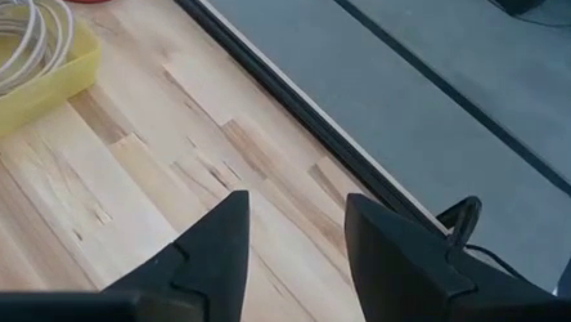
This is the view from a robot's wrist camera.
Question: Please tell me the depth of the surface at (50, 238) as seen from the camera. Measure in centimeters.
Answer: 41.8 cm.

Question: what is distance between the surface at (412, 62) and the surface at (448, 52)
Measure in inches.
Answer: 10.6 in.

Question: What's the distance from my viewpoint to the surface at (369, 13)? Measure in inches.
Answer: 87.7 in.

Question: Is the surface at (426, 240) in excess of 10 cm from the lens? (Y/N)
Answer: N.

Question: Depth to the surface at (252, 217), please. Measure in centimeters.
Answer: 49.7 cm.

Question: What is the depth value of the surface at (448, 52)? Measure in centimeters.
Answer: 223.8 cm.

